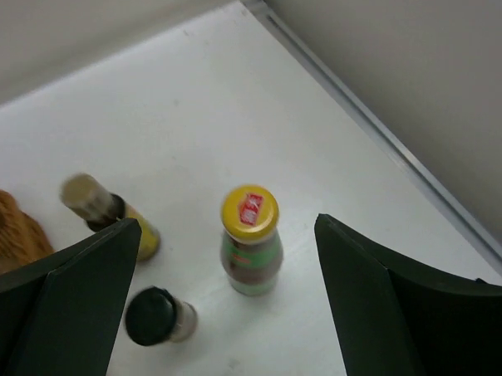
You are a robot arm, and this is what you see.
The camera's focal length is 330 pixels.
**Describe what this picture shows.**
A gripper's dark fingers frame a white surface holding a yellow-topped container, a couple of other small containers and a brown object at the left edge.

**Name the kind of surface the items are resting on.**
A plain white tabletop

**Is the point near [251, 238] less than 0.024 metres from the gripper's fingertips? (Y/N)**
N.

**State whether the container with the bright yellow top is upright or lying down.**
Upright

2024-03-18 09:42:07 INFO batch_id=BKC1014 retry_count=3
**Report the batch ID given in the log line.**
The batch ID is BKC1014.

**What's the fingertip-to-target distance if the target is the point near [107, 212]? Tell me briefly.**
0.148 metres away.

